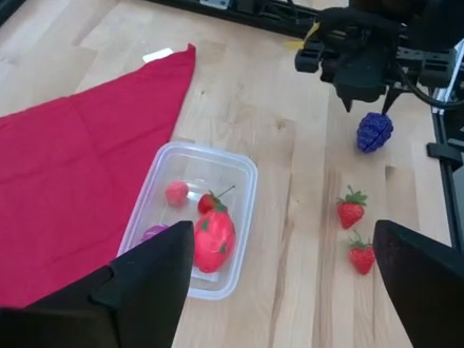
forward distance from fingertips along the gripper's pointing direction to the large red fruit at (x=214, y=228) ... 23.1 cm
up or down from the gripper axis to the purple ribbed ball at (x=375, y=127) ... down
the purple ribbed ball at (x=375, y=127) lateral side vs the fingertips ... right
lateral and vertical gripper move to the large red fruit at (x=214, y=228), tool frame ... left: 5.5 cm, down: 12.0 cm
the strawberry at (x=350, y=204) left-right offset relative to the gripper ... right: 11.0 cm
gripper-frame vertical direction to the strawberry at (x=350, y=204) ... down
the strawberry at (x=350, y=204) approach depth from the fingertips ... 30.4 cm
